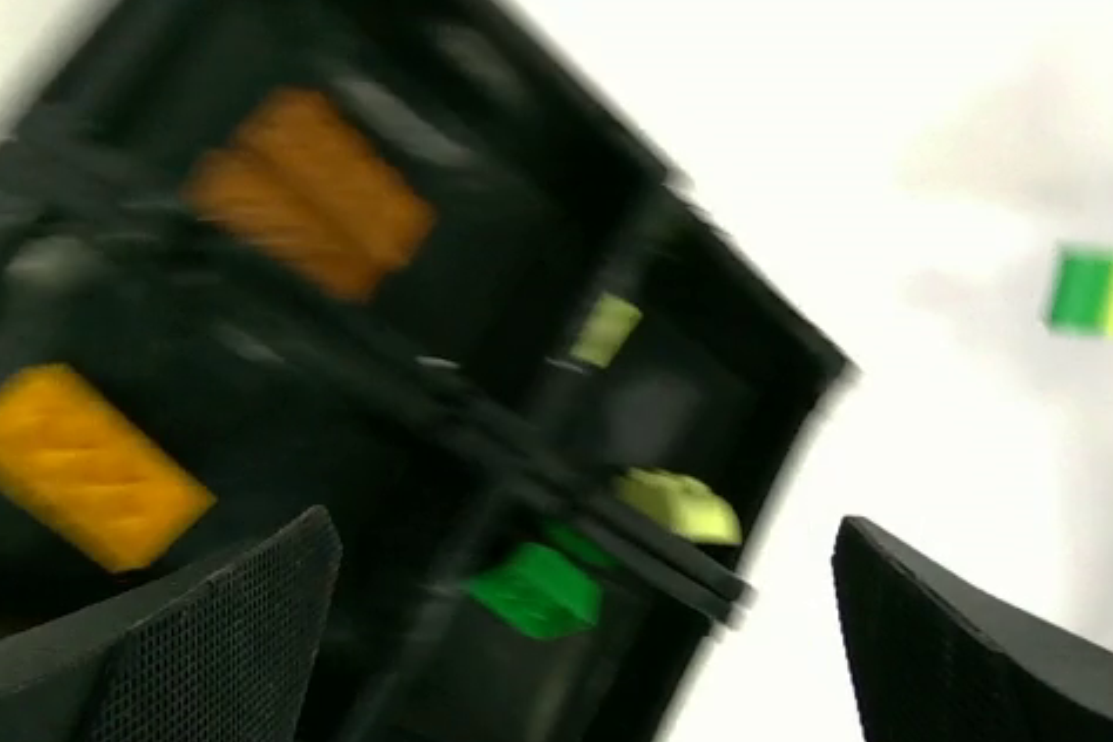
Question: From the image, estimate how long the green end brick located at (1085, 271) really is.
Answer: 3.2 cm

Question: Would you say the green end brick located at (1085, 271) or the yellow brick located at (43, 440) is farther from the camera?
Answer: the green end brick

